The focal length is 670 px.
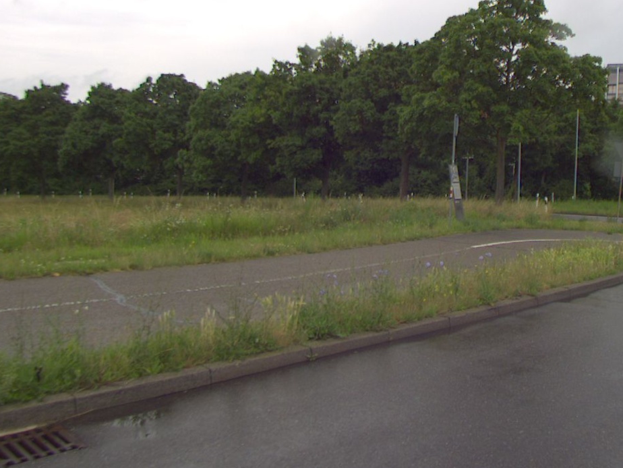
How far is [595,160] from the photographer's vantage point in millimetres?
74162

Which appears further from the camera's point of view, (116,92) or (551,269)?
(116,92)

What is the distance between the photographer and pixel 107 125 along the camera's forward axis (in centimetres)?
7468

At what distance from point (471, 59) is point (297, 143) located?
66.3 feet

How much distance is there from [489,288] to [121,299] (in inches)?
166

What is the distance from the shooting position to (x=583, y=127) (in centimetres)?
6661

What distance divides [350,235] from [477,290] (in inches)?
227

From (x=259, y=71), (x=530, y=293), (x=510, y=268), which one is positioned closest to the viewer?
(x=530, y=293)

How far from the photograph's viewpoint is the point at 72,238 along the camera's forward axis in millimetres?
12091

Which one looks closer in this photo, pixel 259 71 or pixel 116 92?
pixel 259 71

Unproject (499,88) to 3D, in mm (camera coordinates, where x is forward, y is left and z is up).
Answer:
(29540, -8530, 6328)

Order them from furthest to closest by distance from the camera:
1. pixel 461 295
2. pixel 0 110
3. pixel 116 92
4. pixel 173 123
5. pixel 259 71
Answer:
pixel 0 110 → pixel 116 92 → pixel 173 123 → pixel 259 71 → pixel 461 295

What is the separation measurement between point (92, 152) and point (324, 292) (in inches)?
2926

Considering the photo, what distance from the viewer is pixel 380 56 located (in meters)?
41.6

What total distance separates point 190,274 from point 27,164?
78475mm

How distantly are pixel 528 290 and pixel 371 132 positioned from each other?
35.4 metres

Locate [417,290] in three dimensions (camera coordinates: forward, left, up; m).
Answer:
(7.77, -1.24, -0.63)

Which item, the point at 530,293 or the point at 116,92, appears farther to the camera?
the point at 116,92

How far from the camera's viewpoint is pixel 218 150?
56727mm

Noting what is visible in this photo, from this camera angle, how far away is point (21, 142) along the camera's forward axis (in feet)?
261

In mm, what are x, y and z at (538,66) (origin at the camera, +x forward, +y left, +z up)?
(27326, -9621, 6795)

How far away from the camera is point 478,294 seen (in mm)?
8010

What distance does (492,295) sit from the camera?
8.03 metres
